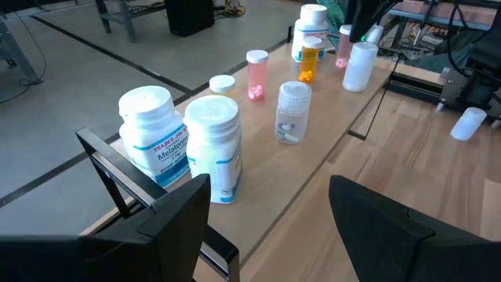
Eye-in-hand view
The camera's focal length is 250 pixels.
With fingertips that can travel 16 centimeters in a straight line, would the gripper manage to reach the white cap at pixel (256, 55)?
No
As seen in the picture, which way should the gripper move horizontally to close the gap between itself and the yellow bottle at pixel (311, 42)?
Right
